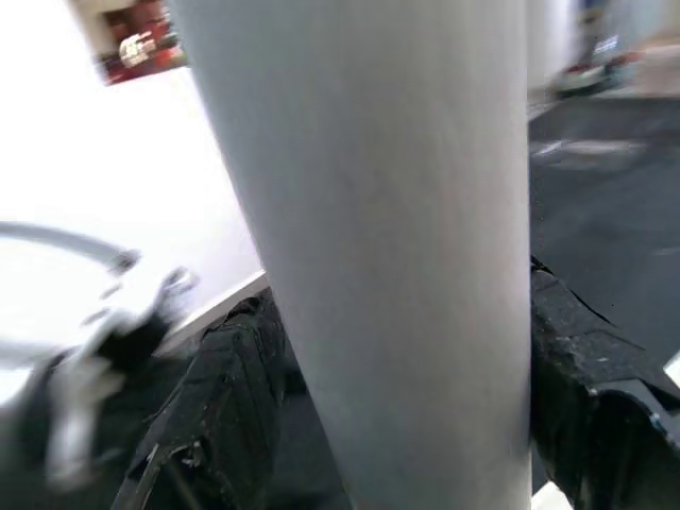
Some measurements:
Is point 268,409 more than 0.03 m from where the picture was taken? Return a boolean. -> True
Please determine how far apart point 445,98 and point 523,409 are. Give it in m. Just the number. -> 0.050
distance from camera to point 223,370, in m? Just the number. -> 0.069
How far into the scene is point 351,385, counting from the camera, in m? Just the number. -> 0.062
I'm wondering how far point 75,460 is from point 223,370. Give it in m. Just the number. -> 0.145
